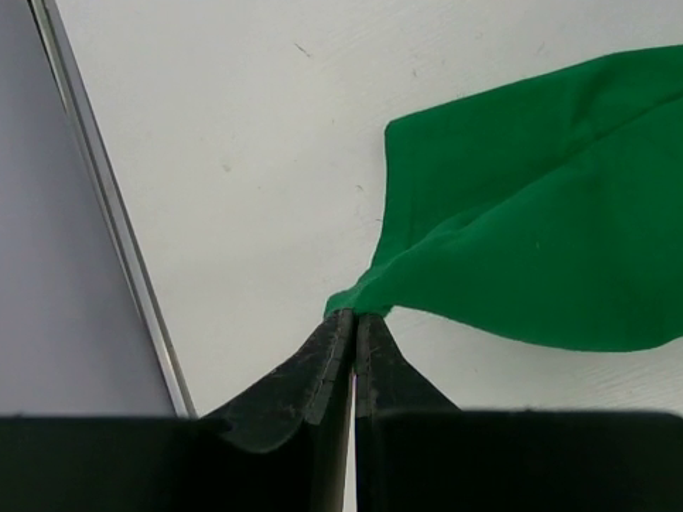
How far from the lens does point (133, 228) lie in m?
0.477

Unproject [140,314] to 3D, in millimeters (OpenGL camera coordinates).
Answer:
(-176, -52, -498)

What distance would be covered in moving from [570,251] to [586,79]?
110mm

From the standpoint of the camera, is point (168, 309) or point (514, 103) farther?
point (168, 309)

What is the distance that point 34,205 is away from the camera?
0.478 meters

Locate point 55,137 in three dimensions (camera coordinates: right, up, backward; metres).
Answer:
(-0.265, 0.110, -0.530)

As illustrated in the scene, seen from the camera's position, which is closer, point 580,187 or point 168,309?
point 580,187

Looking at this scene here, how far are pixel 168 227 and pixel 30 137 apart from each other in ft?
0.536

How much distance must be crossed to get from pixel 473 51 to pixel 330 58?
4.18 inches

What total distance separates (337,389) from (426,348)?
0.300 m

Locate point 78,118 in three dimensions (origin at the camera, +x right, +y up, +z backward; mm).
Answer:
(-235, 123, -508)

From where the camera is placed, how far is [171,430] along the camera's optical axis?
3.4cm

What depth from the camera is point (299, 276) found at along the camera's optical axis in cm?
42.2

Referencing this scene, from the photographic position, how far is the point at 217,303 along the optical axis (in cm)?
44.6

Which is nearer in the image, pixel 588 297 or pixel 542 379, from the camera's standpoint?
pixel 588 297

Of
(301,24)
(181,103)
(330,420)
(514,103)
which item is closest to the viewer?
(330,420)

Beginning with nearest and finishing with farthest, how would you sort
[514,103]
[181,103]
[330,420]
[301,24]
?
1. [330,420]
2. [514,103]
3. [301,24]
4. [181,103]

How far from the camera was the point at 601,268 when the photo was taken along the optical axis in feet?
1.025

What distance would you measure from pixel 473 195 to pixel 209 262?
0.712ft

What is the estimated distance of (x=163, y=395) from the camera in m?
0.487

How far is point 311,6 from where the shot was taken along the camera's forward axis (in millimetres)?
420

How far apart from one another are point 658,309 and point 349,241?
20.8 centimetres

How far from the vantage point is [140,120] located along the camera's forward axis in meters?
0.474
